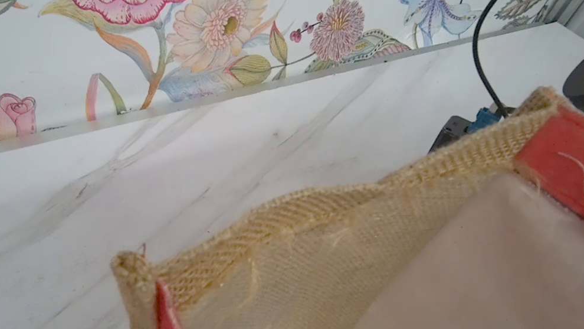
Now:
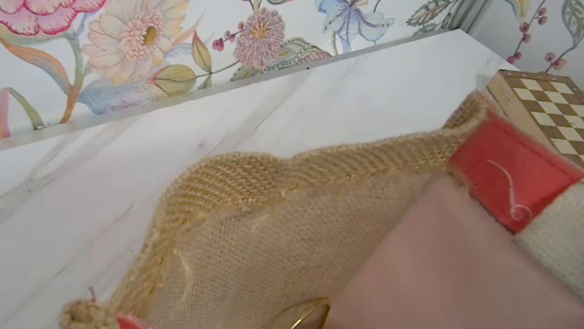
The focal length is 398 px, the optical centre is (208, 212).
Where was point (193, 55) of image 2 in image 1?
[270, 46]
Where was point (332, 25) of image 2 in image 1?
[414, 17]
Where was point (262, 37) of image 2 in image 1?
[340, 29]
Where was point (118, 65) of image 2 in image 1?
[199, 54]
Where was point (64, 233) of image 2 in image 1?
[145, 211]
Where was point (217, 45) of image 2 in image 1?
[295, 36]
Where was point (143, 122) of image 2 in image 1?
[219, 110]
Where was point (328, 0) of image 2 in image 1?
out of view
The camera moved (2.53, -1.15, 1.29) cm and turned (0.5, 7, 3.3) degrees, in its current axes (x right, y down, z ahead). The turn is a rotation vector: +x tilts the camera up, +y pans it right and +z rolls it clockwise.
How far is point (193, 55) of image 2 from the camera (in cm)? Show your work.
In image 1: (270, 46)
Lens distortion: small, but non-square pixels can throw off triangulation
Depth ≈ 52.3 cm
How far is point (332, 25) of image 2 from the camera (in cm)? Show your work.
In image 1: (414, 17)
Lens distortion: small, but non-square pixels can throw off triangulation
Depth ≈ 62.7 cm
